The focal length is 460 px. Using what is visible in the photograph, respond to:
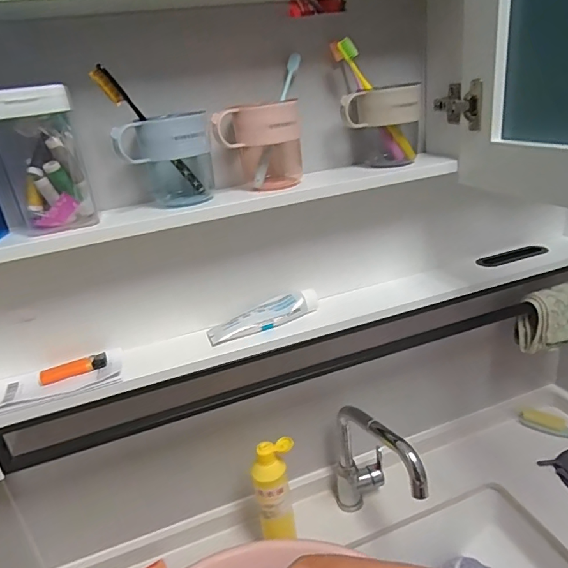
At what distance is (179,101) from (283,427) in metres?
0.600

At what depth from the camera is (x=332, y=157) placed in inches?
26.45

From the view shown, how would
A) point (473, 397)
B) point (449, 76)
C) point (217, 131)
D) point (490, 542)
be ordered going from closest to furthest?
point (217, 131) → point (449, 76) → point (490, 542) → point (473, 397)

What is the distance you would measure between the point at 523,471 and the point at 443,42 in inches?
29.57

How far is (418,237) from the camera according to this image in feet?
2.376

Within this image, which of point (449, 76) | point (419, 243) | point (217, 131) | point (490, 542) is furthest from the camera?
point (490, 542)

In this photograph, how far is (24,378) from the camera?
590 millimetres

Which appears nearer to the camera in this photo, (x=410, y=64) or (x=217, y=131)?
(x=217, y=131)

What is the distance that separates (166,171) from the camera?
0.555m

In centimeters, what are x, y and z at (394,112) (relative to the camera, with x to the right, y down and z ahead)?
(14.8, -22.8, 60.8)

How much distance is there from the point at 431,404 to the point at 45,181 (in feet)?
2.712

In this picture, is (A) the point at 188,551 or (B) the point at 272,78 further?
(A) the point at 188,551

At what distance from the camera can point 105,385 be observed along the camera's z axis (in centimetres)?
56.7

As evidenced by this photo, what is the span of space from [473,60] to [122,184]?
1.508 feet

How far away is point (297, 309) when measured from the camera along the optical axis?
2.165 feet

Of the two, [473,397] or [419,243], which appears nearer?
[419,243]

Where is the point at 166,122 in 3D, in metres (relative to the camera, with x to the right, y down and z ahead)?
(-0.134, -0.183, 0.518)

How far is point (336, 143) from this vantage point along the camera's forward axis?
665 mm

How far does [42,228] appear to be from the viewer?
1.700 feet

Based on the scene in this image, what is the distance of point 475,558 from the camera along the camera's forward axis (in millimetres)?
821

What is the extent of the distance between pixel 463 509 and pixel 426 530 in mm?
80

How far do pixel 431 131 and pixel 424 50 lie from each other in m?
0.112

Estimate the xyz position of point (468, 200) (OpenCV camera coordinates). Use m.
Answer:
(0.256, -0.116, 0.633)
